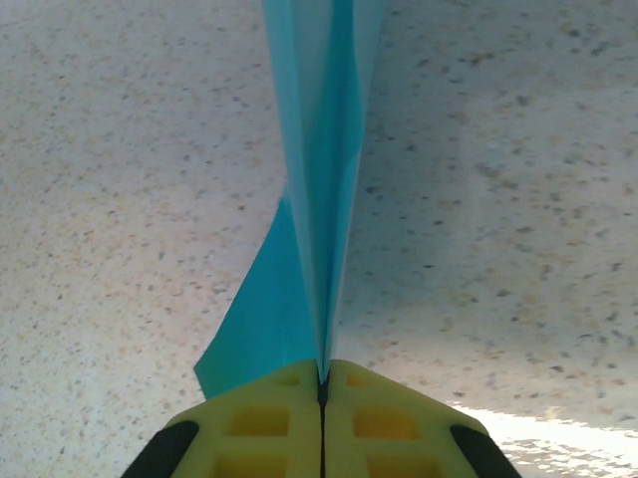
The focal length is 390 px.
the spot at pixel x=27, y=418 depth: 10 inches
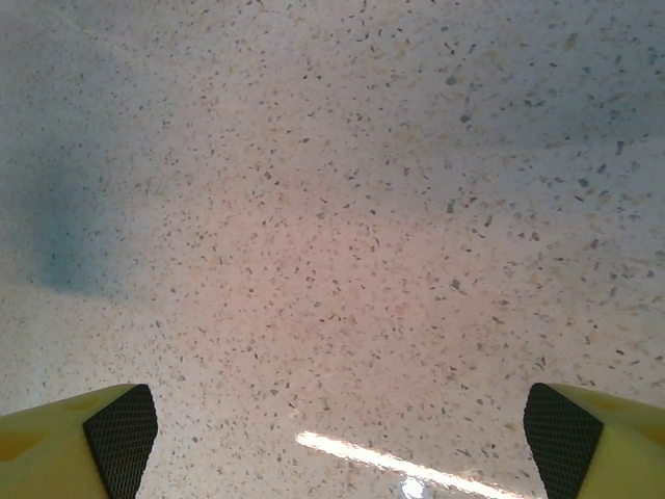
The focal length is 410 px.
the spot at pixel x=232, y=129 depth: 9 inches
